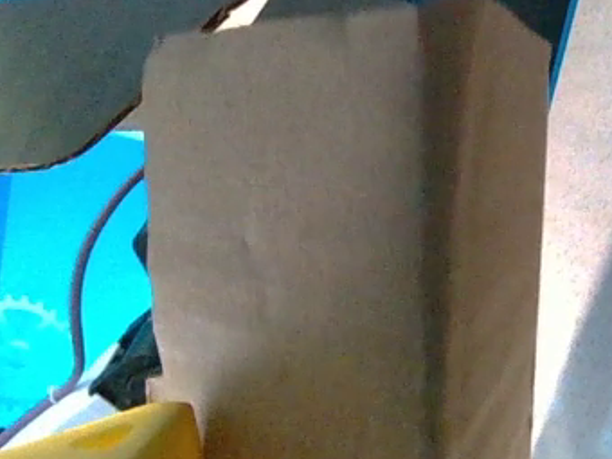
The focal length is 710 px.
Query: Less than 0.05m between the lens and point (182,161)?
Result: no
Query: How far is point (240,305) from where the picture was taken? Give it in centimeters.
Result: 9.3
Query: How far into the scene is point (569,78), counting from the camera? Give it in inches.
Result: 26.2
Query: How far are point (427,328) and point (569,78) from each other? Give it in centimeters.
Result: 66.4
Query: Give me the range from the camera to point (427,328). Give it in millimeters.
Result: 72
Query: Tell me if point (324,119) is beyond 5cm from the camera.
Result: yes
